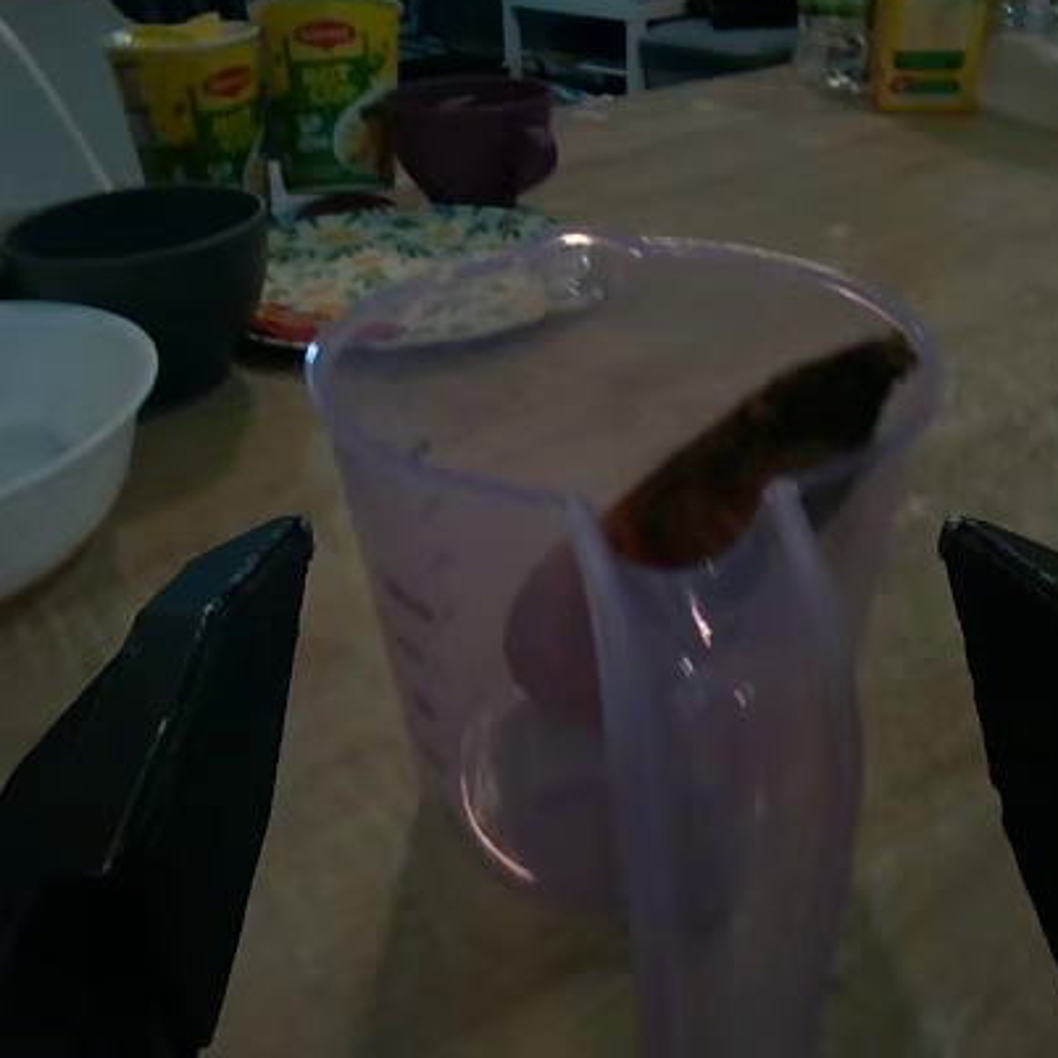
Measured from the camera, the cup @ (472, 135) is 53.6 cm away.
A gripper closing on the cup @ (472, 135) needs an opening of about 8.2 cm.
